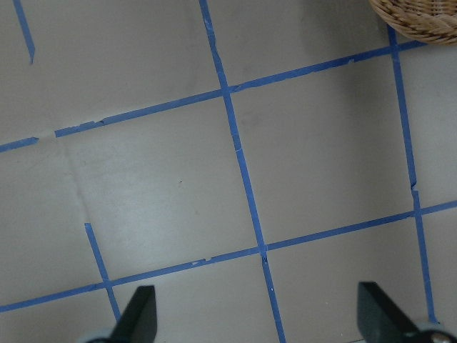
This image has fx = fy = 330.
**Question:** lateral delta fingertips to the basket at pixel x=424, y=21
Give it in cm. No need to be exact.
**Answer:** Right by 23 cm

